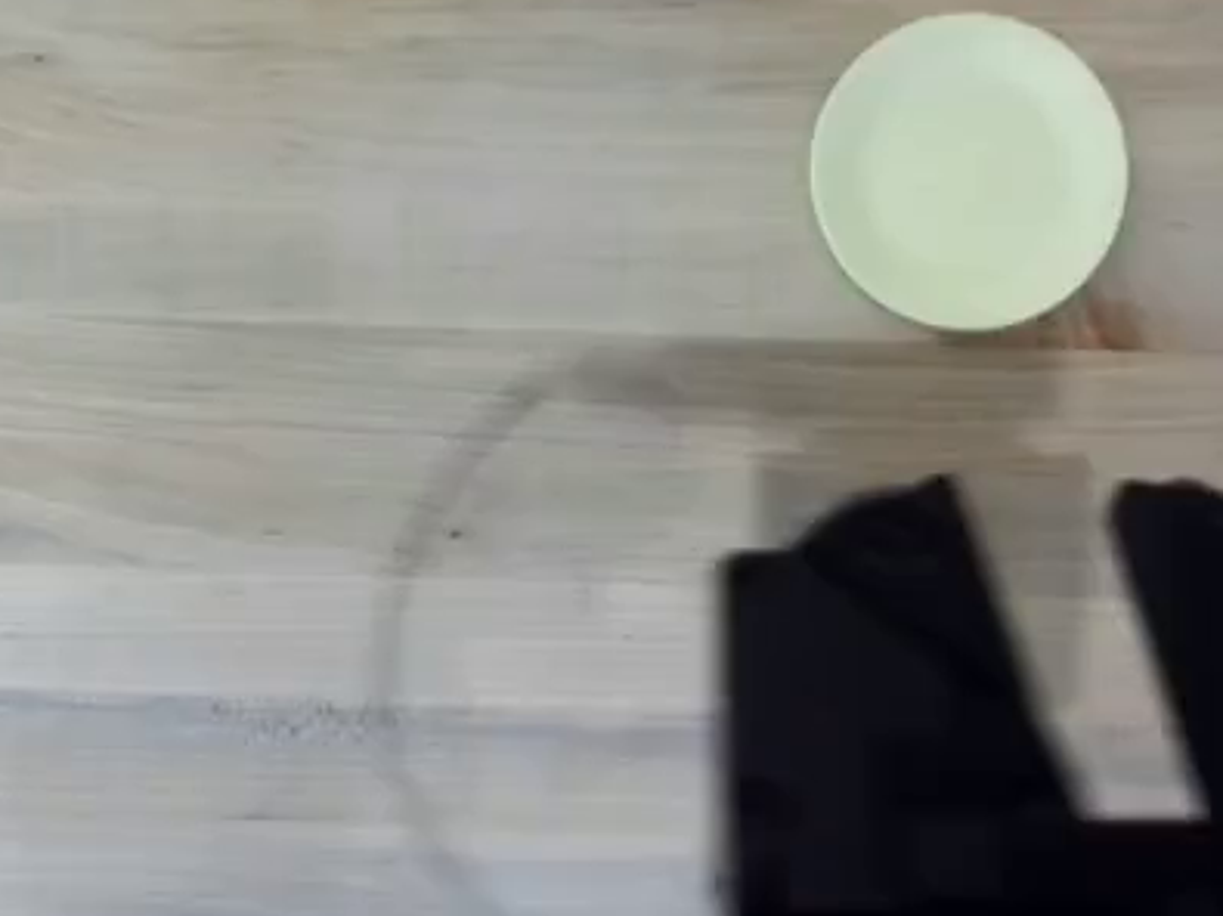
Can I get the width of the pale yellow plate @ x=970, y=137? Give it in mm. 116 mm
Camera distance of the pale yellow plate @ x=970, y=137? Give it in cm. 41.6 cm
